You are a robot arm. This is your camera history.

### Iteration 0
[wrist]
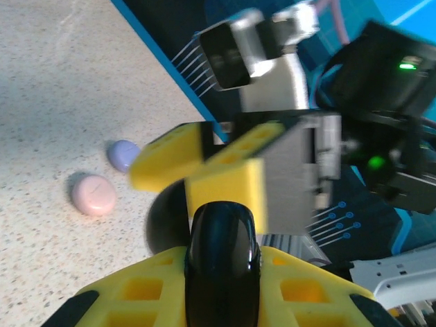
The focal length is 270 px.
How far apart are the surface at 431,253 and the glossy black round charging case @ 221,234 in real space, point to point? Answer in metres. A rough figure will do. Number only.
0.43
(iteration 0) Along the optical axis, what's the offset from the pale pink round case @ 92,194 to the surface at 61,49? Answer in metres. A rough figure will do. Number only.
0.10

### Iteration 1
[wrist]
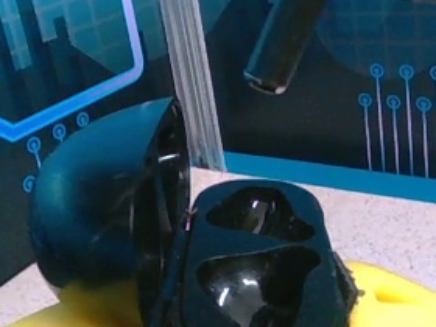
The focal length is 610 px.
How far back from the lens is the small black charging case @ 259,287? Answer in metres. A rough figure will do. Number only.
0.08
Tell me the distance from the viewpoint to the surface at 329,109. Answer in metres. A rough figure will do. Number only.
0.78

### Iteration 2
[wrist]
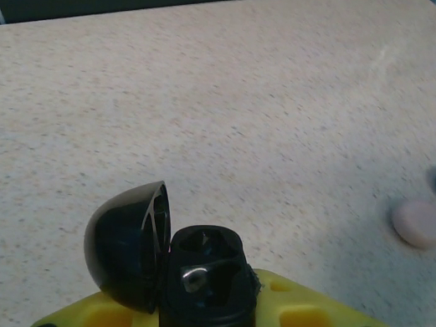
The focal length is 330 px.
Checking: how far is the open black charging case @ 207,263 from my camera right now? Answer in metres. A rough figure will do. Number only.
0.08
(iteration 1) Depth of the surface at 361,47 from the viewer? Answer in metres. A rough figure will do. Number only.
0.71
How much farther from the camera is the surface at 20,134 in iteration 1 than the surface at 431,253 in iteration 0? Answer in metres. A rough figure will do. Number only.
0.30
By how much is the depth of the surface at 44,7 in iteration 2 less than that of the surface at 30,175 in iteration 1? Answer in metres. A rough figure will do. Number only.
0.26
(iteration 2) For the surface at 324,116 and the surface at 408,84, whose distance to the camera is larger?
surface at 408,84
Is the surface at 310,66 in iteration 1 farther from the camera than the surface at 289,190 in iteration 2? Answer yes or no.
Yes.
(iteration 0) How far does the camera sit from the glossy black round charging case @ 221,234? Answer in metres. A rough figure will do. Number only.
0.07
